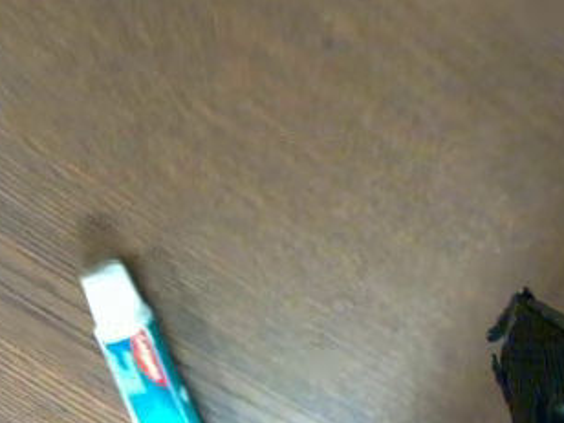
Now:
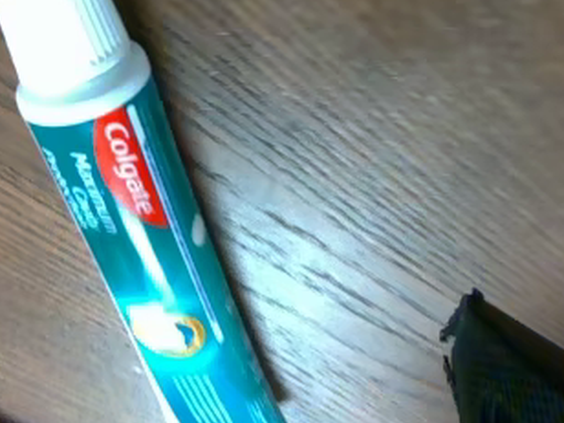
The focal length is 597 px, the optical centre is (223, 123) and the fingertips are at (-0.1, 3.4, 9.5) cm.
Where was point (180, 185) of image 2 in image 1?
[172, 369]
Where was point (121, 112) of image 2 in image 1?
[143, 331]
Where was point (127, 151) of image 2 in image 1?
[146, 349]
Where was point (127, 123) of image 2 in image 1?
[146, 336]
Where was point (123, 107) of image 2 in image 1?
[143, 328]
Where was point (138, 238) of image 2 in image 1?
[155, 395]
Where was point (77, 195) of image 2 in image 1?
[125, 375]
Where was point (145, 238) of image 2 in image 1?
[158, 395]
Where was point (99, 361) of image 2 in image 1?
out of view
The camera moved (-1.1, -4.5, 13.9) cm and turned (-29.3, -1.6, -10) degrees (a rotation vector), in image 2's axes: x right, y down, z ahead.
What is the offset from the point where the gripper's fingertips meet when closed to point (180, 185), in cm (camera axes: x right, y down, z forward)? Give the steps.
Same point in image 1: (172, 369)
Lens distortion: small
Corrected for the turn = (172, 369) rotated by (29.3, 1.6, 10) degrees = (179, 42)
Disparity in y = 42 − 185 = -143 px
Pixels from centre = 42 − 123 = -81 px
Depth = (focal length × move down − pixels from centre × move ahead) ÷ disparity = (597 × (-4.5) − (-81) × 13.9) ÷ (-143) = (-2686.5 − (-1125.9)) ÷ (-143) = -1560.6 ÷ (-143) = 10.9 cm
Right of the camera = (x − centre x) × depth ÷ focal length = (180 − 223) × 10.9 ÷ 597 = -0.8 cm
Down from the camera = (y − centre y) × depth ÷ focal length = (185 − 123) × 10.9 ÷ 597 = 1.1 cm
Offset = (right, down, depth) − fingertips = (-0.8, 1.1, 10.9) − (-0.1, 3.4, 9.5) = (-0.7, -2.3, 1.4) cm
If I closed now, would that point be between the fingertips? no
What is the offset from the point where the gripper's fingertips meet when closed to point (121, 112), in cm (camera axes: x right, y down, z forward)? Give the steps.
Same point in image 1: (143, 331)
Lens distortion: small
Corrected for the turn = (143, 331) rotated by (29.3, 1.6, 10) degrees = (156, 3)
Disparity in y = 3 − 112 = -109 px
Pixels from centre = 3 − 123 = -120 px
Depth = (focal length × move down − pixels from centre × move ahead) ÷ disparity = (597 × (-4.5) − (-120) × 13.9) ÷ (-109) = (-2686.5 − (-1668)) ÷ (-109) = -1018.5 ÷ (-109) = 9.3 cm
Right of the camera = (x − centre x) × depth ÷ focal length = (121 − 223) × 9.3 ÷ 597 = -1.6 cm
Down from the camera = (y − centre y) × depth ÷ focal length = (112 − 123) × 9.3 ÷ 597 = -0.2 cm
Offset = (right, down, depth) − fingertips = (-1.6, -0.2, 9.3) − (-0.1, 3.4, 9.5) = (-1.5, -3.6, -0.2) cm
If I closed now, would that point be between the fingertips? no
